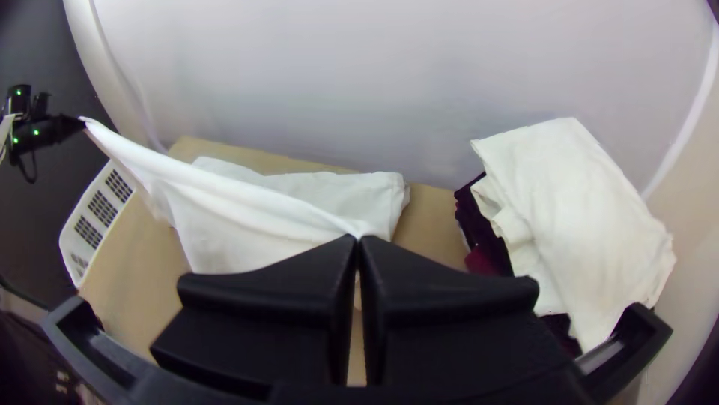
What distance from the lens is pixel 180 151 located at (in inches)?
26.81

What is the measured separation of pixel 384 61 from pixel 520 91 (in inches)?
9.81

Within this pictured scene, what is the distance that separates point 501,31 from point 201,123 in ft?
2.82

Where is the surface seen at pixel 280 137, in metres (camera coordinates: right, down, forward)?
(-0.212, -0.092, 0.660)

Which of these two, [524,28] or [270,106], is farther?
[270,106]

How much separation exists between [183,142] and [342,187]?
61.6cm

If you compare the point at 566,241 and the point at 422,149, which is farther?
the point at 422,149

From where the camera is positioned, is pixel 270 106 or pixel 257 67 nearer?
pixel 257 67

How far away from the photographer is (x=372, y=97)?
0.49 meters

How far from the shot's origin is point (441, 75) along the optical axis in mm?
409

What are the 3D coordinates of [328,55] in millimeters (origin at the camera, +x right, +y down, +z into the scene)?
(-60, -220, 447)

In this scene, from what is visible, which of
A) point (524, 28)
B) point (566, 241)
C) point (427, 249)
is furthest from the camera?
point (427, 249)

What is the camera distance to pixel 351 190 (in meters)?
0.49

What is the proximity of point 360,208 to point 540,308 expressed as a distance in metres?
0.34

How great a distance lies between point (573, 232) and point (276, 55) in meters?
0.58

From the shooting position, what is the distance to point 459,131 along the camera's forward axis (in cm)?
47.7

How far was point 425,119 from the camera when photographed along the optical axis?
48.6 centimetres

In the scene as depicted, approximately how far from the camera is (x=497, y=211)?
0.31m

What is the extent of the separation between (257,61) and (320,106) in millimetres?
178

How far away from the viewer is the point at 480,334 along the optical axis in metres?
0.03

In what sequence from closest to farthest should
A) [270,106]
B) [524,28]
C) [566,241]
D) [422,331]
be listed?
1. [422,331]
2. [566,241]
3. [524,28]
4. [270,106]

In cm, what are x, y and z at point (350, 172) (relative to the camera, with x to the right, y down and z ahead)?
(-2.1, 0.2, 57.0)

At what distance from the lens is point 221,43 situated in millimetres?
481
